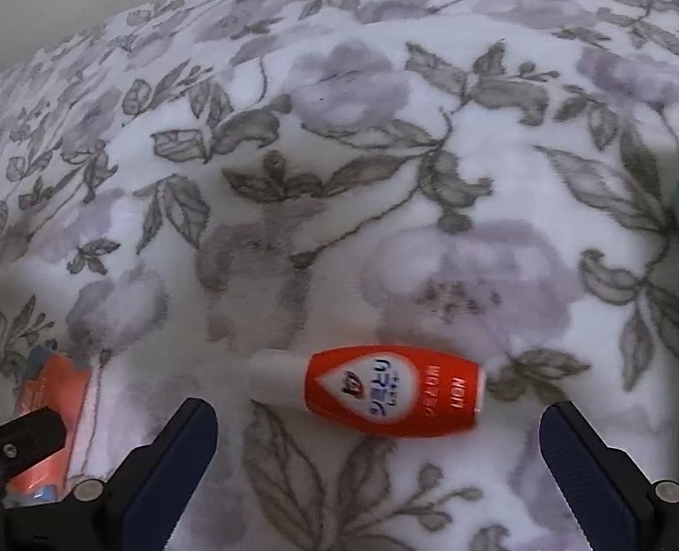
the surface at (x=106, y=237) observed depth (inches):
7.7
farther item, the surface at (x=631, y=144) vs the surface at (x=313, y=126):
surface at (x=313, y=126)
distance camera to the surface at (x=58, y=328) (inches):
7.3
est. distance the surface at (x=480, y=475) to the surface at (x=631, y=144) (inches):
5.9
